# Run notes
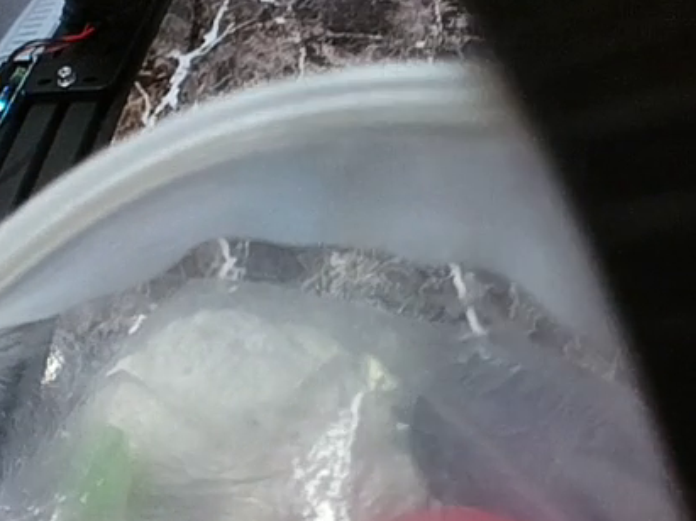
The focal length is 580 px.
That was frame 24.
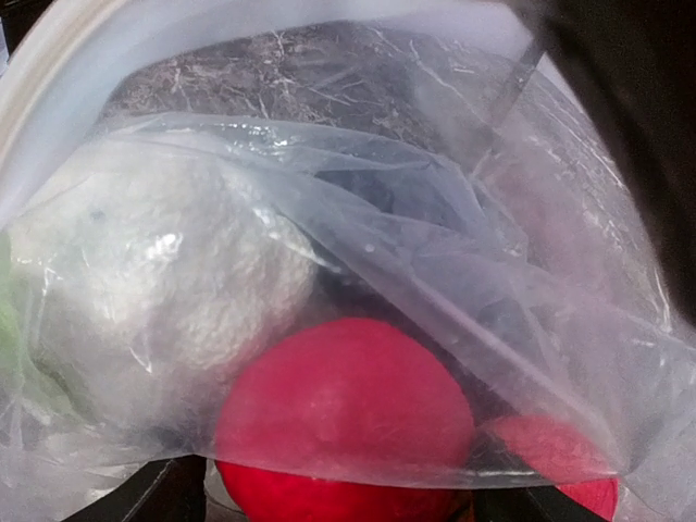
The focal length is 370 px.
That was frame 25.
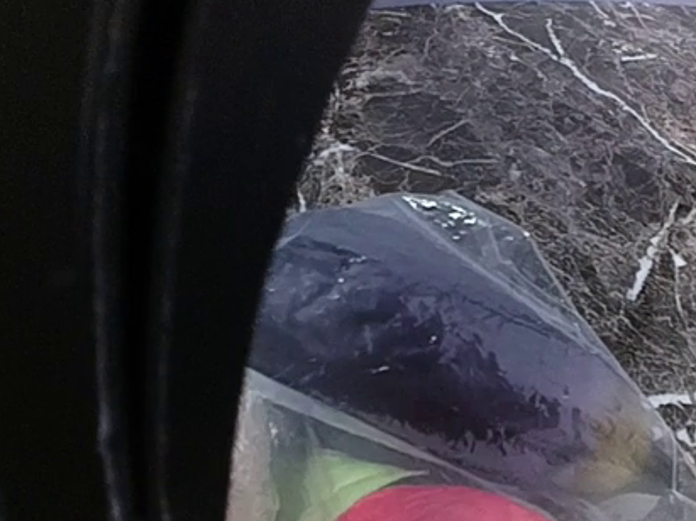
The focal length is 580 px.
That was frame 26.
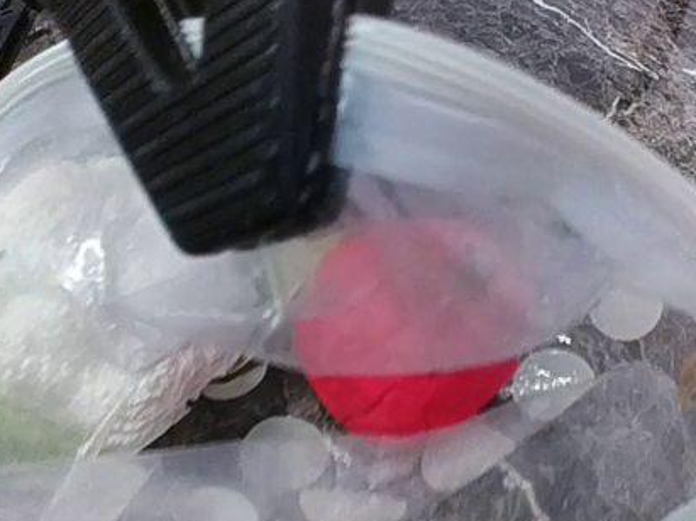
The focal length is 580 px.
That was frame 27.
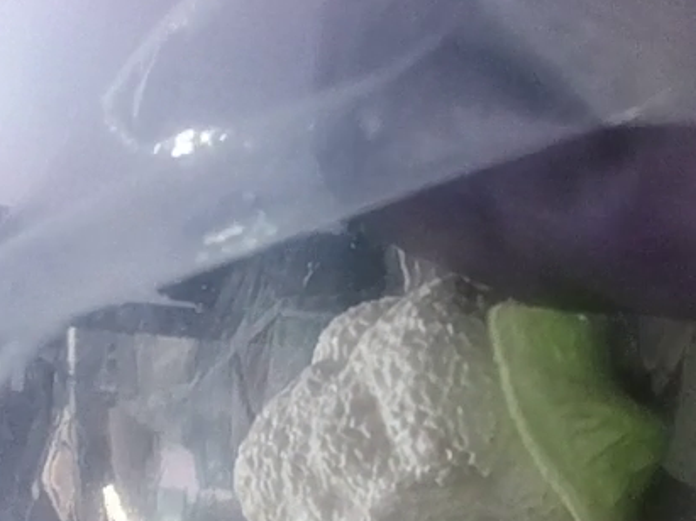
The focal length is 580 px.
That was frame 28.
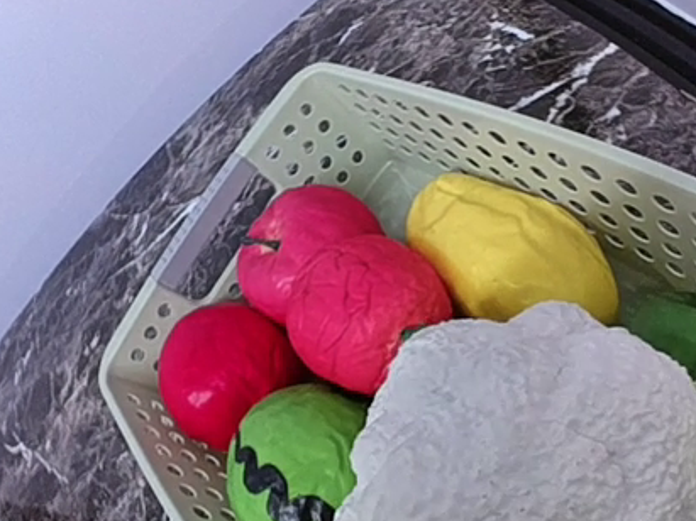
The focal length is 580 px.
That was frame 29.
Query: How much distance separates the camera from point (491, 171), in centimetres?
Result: 25.7
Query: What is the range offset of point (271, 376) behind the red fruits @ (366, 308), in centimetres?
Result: 5.7
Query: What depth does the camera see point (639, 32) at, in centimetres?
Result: 30.9
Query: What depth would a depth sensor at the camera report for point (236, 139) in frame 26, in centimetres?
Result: 3.2
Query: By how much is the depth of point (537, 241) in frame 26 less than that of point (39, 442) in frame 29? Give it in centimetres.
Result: 21.4
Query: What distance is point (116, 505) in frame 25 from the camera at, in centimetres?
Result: 5.3
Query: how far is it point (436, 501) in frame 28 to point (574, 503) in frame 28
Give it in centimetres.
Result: 2.2
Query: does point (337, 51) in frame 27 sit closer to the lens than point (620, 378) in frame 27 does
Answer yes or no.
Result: Yes
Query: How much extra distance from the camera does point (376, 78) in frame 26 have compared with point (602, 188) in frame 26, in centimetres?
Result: 10.0
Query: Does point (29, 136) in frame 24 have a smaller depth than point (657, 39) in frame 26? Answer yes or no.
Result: Yes
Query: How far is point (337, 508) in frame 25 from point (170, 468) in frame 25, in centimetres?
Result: 3.9
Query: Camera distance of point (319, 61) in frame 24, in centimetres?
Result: 38.2
